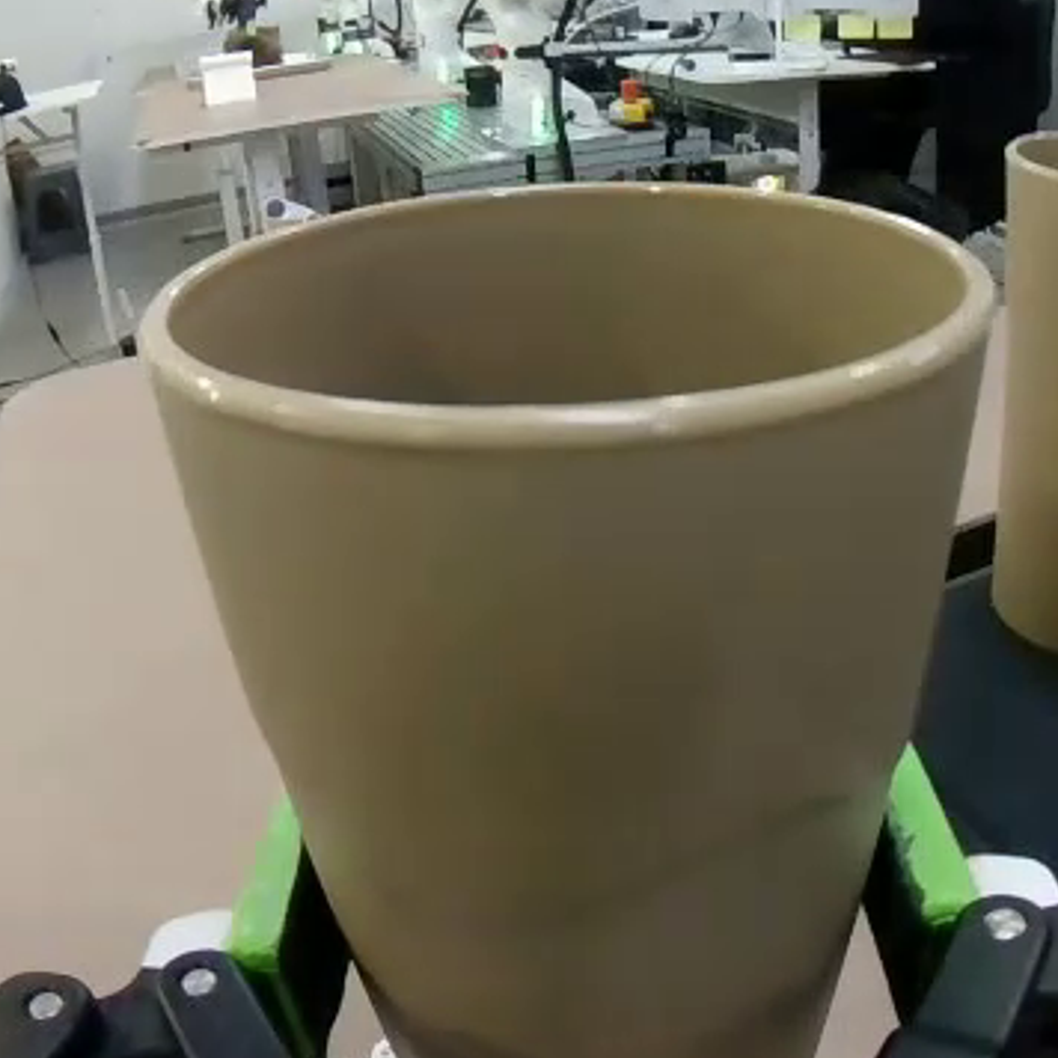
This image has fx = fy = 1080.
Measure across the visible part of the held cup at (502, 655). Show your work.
Physical span ≈ 5.8 cm
Edge pixels: (236, 659), (926, 650)
Span in pixels = √((926 - 236)² + (659 - 650)²) = 690 px
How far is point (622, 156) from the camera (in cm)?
207.4
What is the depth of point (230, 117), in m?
1.821
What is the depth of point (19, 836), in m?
0.272
